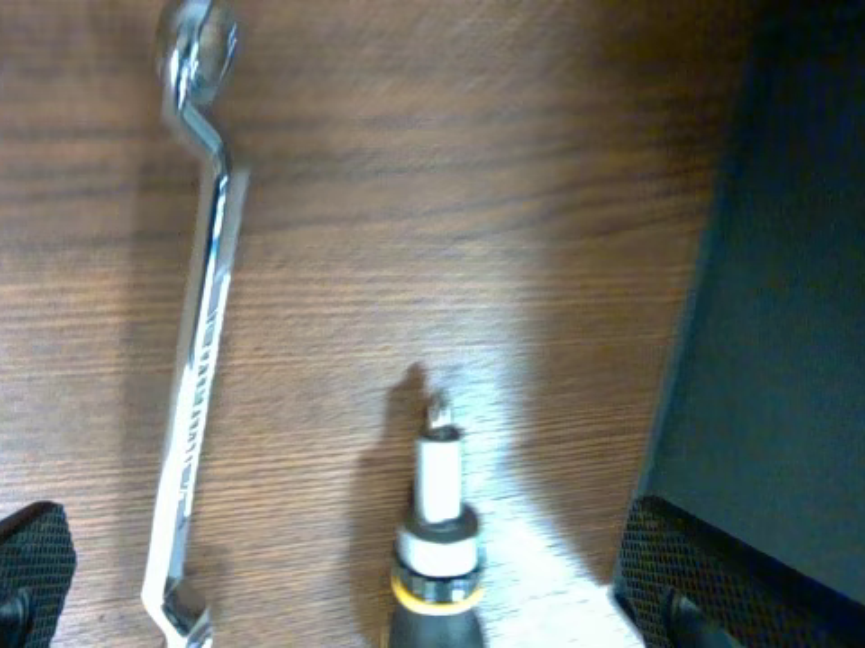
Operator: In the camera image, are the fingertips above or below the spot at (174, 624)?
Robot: In the camera image, the fingertips are above the spot at (174, 624).
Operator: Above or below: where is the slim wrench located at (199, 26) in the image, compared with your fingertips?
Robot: In the image, the slim wrench located at (199, 26) is above the fingertips.
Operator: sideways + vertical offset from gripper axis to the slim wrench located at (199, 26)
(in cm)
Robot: To center the slim wrench located at (199, 26) on the tool axis, the gripper moves 2.8 centimeters to the left and 7.5 centimeters up.
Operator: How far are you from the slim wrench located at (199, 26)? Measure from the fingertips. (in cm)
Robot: Distance from the claw tips to the slim wrench located at (199, 26) is estimated at 9.5 centimeters.
